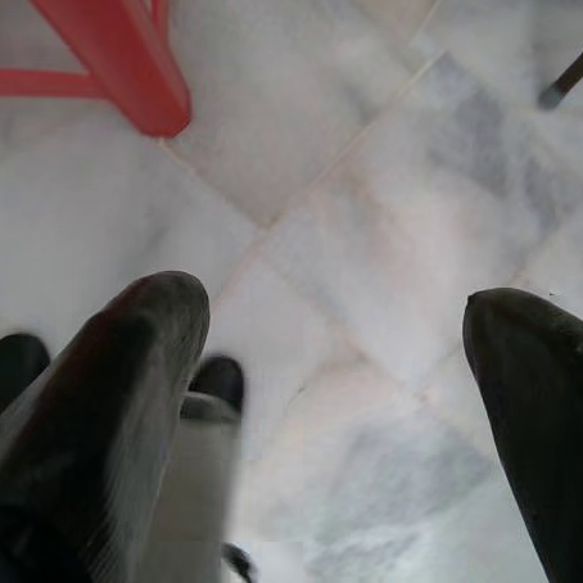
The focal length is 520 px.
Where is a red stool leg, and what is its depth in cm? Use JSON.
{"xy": [93, 4], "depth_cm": 39.0}
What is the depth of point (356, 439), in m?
0.64
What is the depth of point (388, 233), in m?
0.65
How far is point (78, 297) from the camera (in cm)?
62.4
